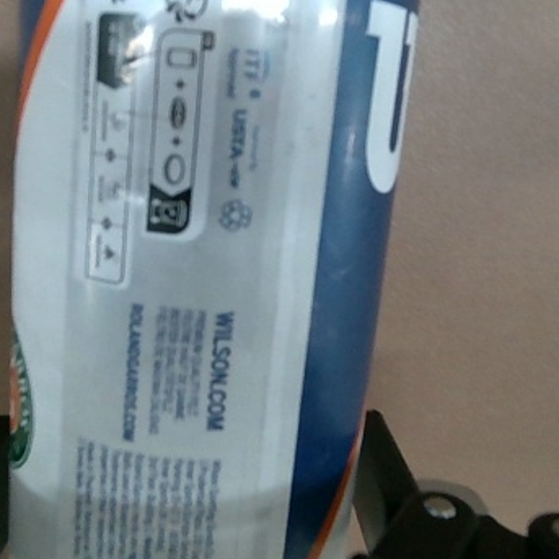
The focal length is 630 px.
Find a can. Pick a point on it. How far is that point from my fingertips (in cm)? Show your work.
Where the fingertips would meet: at (188, 432), depth ≈ 16.4 cm
Can: at (212, 217), depth ≈ 9.3 cm
Ahead = object depth − fingertip depth = 9.3 − 16.4 = -7.1 cm
Right of the fingertips ≈ 0.8 cm
Down from the fingertips ≈ -5.8 cm
Total distance = √(ahead² + right² + down²) = √((-7.1)² + 0.8² + (-5.8)²) = 9.2 cm
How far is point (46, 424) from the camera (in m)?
0.107
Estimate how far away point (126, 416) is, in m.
0.102
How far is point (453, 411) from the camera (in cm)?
17.8
